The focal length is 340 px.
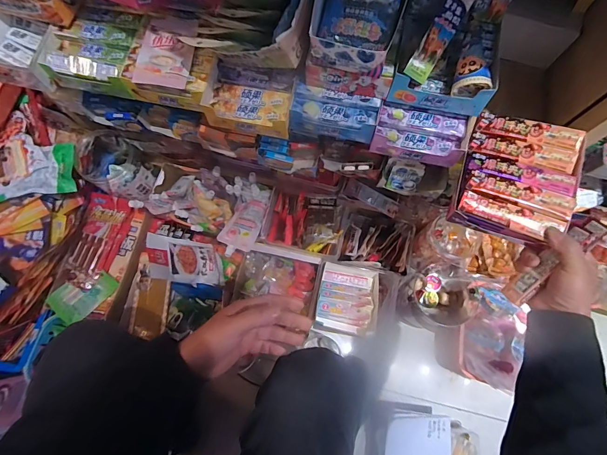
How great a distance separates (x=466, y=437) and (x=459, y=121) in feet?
2.43

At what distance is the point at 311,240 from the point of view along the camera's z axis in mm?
850

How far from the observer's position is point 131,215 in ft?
2.79

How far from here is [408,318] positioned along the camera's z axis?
2.835 ft

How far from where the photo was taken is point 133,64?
1.675 ft

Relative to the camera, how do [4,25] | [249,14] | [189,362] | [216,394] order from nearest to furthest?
1. [189,362]
2. [249,14]
3. [4,25]
4. [216,394]

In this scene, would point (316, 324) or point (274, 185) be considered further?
point (274, 185)

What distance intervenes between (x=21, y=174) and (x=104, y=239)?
0.21 m

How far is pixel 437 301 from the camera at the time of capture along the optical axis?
87.8 centimetres

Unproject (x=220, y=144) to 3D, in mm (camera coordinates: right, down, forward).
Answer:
(-158, -158, 639)

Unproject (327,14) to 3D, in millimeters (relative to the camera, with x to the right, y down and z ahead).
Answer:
(32, -280, 442)

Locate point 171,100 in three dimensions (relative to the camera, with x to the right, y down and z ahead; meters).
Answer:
(-0.211, -0.205, 0.540)

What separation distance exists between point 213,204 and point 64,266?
1.218ft

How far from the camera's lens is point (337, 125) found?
502 mm

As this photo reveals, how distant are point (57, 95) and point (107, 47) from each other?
0.667 feet

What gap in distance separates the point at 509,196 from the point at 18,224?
3.188ft

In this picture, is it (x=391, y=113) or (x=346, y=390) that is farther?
(x=391, y=113)

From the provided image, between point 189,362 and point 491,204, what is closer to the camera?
point 189,362

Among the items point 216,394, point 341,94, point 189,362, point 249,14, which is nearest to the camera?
point 189,362

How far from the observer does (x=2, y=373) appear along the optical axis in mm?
751

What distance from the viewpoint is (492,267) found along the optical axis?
0.83m

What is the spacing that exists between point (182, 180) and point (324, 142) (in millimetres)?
463

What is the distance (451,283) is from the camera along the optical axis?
0.91 metres
